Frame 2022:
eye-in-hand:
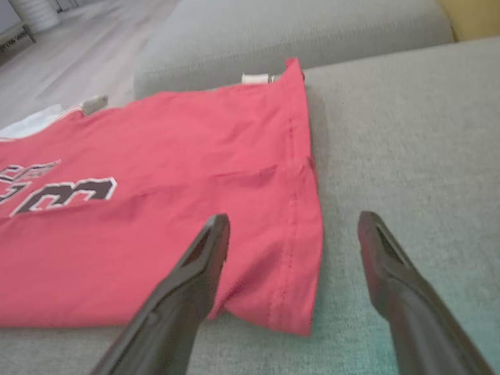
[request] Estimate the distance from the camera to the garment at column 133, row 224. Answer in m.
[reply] 0.192 metres
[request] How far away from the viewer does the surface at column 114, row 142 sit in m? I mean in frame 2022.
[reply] 0.285 metres
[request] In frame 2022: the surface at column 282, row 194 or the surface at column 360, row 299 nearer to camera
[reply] the surface at column 360, row 299
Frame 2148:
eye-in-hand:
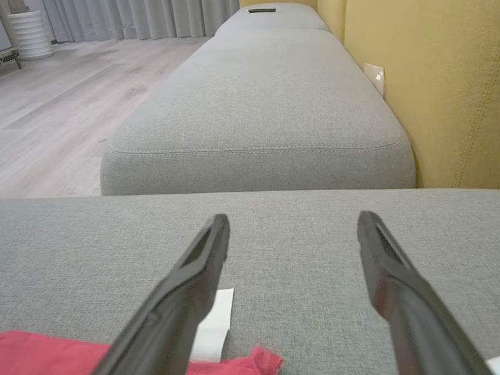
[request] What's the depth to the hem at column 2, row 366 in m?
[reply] 0.193 metres
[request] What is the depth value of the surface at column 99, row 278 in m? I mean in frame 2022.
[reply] 0.169 metres
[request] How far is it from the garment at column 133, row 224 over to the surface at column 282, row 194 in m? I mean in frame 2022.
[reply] 0.090 metres
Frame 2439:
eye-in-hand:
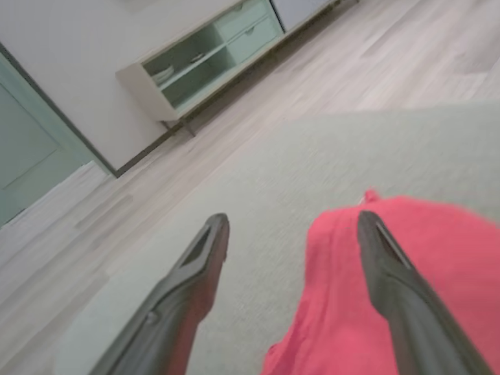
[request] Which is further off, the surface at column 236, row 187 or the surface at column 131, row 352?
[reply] the surface at column 236, row 187
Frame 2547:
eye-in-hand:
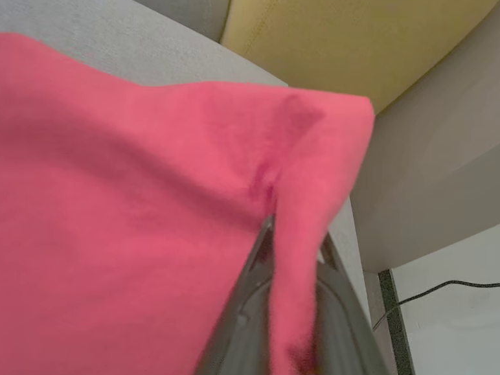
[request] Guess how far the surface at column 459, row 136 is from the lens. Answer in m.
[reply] 0.435 metres
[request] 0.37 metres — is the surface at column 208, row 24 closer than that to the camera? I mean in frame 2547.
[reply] no
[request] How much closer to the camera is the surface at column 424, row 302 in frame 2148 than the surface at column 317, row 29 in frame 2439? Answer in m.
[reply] 2.580 metres
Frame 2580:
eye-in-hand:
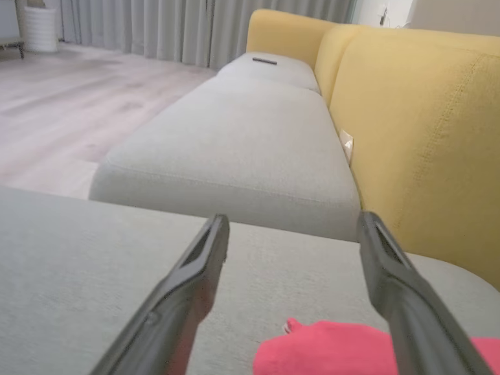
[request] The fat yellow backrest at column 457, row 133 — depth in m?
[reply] 0.463 metres
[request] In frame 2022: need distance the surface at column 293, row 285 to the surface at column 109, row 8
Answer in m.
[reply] 3.614 metres
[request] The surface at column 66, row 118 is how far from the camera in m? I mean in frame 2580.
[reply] 1.752 metres
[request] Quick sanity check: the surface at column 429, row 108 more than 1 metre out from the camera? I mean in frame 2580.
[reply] no
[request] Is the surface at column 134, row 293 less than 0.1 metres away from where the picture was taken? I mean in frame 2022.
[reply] no
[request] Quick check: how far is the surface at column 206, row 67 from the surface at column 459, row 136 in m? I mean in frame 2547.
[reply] 0.366 metres
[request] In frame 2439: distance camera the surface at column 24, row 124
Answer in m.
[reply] 2.504 metres
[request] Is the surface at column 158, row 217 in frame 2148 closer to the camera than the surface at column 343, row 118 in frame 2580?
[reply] yes
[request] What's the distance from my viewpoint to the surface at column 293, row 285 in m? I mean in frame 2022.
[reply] 0.126 metres
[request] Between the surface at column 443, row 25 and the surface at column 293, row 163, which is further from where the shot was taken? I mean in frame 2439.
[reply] the surface at column 443, row 25
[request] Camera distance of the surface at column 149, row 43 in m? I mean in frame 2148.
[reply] 3.307 metres
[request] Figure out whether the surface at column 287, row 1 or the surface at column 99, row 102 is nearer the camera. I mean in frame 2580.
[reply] the surface at column 99, row 102
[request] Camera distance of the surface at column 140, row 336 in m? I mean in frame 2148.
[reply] 0.068 metres
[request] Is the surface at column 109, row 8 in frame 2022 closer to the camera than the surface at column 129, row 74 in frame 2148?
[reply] no
